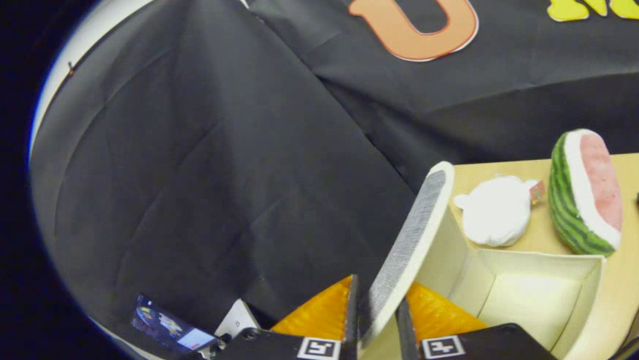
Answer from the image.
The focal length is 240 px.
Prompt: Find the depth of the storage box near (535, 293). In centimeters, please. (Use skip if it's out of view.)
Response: 22.0

